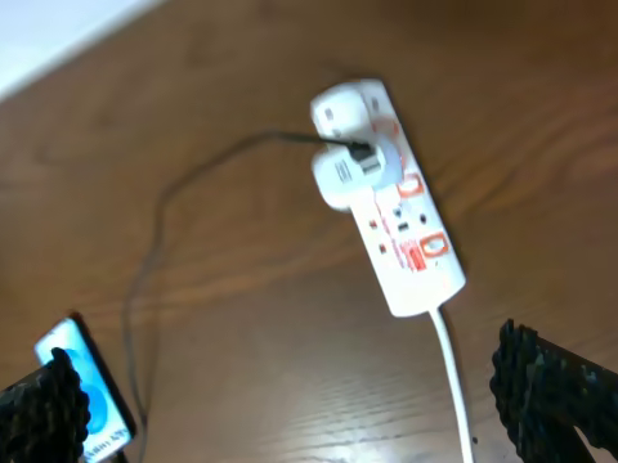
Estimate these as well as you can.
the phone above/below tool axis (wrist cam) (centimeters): 31.7 down
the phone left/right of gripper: left
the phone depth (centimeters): 45.8
